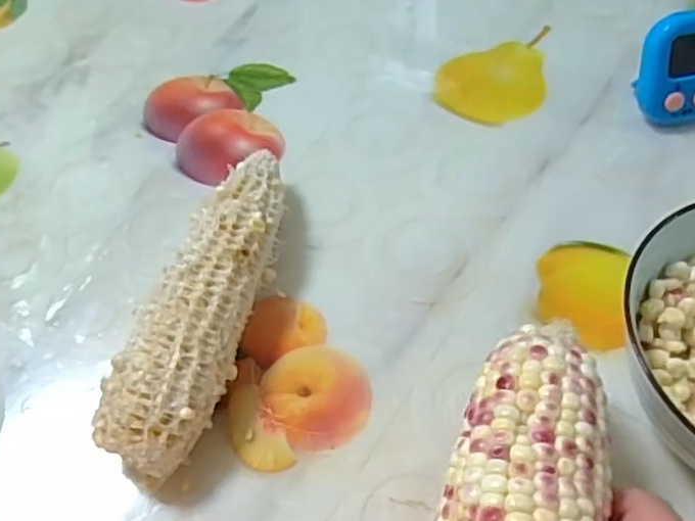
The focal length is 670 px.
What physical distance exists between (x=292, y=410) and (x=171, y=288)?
76 millimetres

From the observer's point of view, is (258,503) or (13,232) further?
(13,232)

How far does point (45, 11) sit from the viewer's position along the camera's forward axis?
1.580ft

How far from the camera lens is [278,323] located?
319 millimetres

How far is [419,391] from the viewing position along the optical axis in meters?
0.299

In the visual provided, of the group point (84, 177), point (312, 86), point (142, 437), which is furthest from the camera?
point (312, 86)

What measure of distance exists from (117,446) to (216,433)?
47mm

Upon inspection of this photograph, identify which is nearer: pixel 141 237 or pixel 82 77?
pixel 141 237

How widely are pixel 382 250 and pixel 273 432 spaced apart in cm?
11.0

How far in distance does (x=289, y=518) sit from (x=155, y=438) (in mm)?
63

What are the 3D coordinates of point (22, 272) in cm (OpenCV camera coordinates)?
(-17.1, 0.6, 34.4)

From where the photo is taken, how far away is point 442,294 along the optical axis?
328 mm

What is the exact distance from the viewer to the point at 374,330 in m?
0.317

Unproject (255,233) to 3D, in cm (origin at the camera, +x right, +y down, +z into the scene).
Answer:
(-4.3, -1.3, 30.8)

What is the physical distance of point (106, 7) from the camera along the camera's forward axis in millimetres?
477

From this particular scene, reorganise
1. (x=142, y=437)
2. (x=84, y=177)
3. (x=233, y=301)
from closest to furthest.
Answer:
(x=142, y=437) → (x=233, y=301) → (x=84, y=177)

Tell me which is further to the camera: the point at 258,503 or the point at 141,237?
the point at 141,237

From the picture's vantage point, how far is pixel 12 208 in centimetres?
37.2

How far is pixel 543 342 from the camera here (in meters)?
0.239

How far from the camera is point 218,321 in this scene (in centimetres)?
28.2

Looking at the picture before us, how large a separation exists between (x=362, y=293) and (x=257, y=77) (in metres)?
0.179

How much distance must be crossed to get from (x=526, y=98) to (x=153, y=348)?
0.265m

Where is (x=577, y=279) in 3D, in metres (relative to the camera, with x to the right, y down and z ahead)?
(0.111, 0.009, 0.331)
